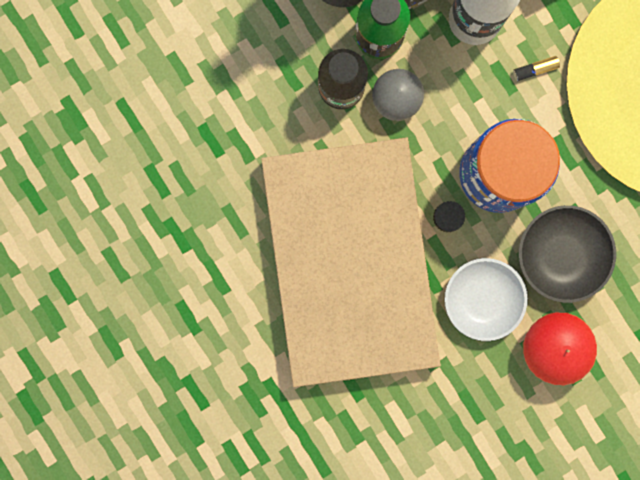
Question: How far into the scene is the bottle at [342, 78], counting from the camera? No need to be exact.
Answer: 1.3 metres

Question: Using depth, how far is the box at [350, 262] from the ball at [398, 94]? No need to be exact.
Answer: 0.2 metres

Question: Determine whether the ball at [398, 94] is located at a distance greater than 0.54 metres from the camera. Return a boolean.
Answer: True

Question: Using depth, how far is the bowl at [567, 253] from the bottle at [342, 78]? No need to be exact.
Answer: 0.3 metres

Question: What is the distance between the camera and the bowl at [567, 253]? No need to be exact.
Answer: 1.4 metres

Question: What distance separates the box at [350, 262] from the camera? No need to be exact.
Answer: 1.3 metres

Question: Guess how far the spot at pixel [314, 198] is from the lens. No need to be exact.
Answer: 1.3 metres

